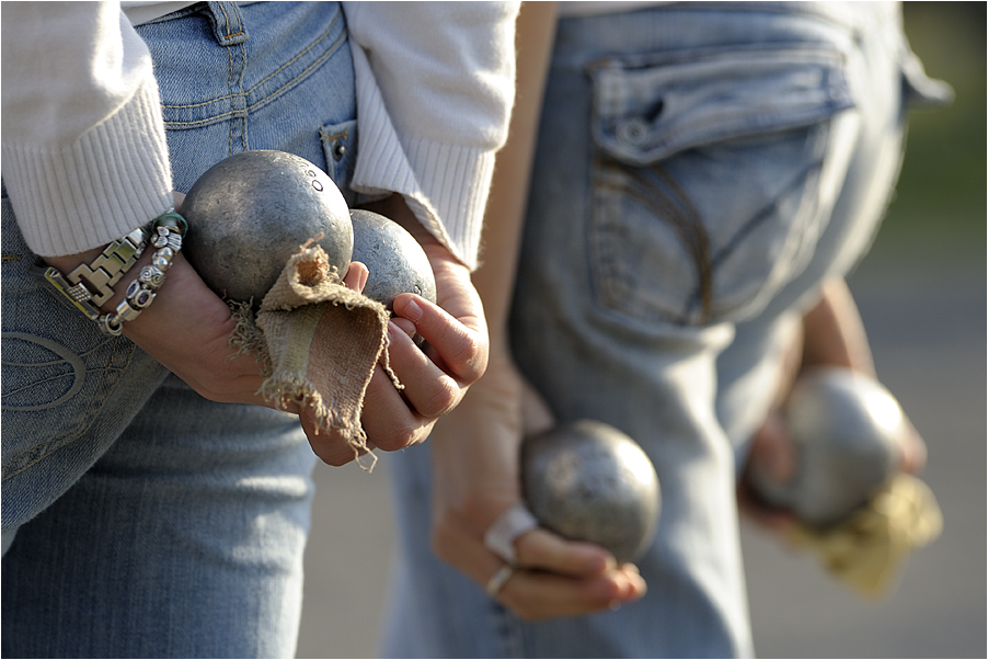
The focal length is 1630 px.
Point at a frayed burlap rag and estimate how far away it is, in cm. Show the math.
Location: (317, 344)
Edges: (286, 265), (365, 467)
Size in the image = √((365 - 286)² + (467 - 265)²) = 217 px
Actual size ≈ 9.4 cm
Depth = focal length × actual size / size in the image = 1630 × 9.4 / 217 = 70.6 cm
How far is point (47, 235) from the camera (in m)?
0.701
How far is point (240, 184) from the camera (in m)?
0.721
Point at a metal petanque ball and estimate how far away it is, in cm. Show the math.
Location: (261, 220)
Edges: (184, 245), (342, 196)
Size in the image = √((342 - 184)² + (245 - 196)²) = 165 px
Actual size ≈ 7.3 cm
Depth = focal length × actual size / size in the image = 1630 × 7.3 / 165 = 72.1 cm
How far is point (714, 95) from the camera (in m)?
1.037
